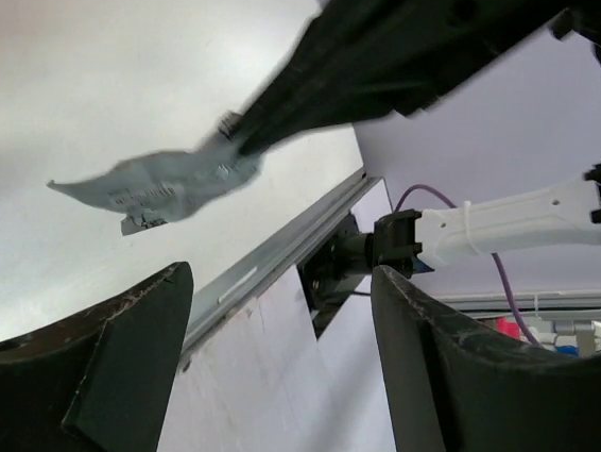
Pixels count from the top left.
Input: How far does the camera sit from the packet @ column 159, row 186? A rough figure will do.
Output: I'd say 16 cm.
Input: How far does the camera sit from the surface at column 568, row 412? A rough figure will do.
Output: I'd say 5 cm.
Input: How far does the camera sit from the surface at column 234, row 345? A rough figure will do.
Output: I'd say 42 cm.
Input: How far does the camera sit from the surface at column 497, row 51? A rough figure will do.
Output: I'd say 15 cm.
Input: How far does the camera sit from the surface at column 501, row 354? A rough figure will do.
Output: I'd say 7 cm.
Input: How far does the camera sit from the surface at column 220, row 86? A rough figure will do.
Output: I'd say 46 cm.
